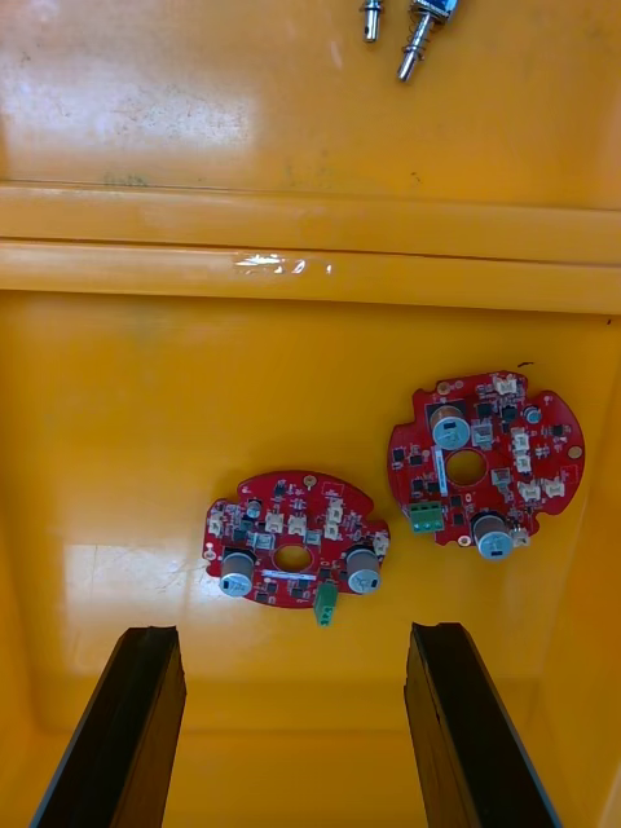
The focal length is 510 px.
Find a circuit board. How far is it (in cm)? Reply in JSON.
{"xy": [524, 458], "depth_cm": 23.4}
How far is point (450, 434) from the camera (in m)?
0.223
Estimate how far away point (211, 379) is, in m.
0.236
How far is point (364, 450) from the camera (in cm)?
25.0
